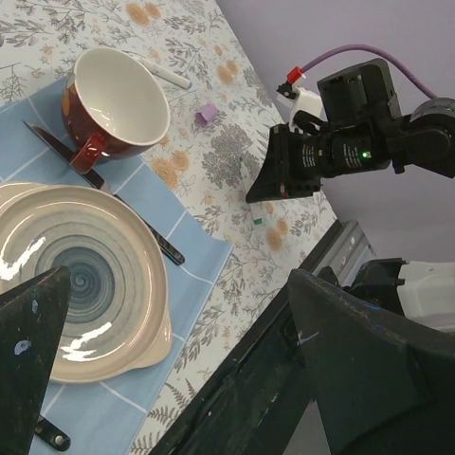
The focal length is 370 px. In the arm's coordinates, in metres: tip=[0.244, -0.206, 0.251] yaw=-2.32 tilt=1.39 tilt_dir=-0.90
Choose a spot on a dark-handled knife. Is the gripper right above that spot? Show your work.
Dark-handled knife: pixel (58, 146)
Where the gripper would land: (9, 347)
Error right in the image: about 0.004 m
Error up in the image: about 0.206 m
Image right, in the arm's axes = (cos(yaw), sin(yaw)) = (cos(-2.32), sin(-2.32)) = (-0.681, -0.732)
Image up, in the arm's axes = (-sin(yaw), cos(yaw)) = (0.732, -0.681)
Move = error right * image right + error up * image up = 0.004 * (-0.681, -0.732) + 0.206 * (0.732, -0.681) = (0.148, -0.143) m
New position = tip + move = (0.244, -0.206) + (0.148, -0.143) = (0.392, -0.349) m
Length of the move = sqrt(0.148^2 + (-0.143)^2) = 0.206 m
Lined up (within 0.02 m)? 0.206 >= 0.02, so no
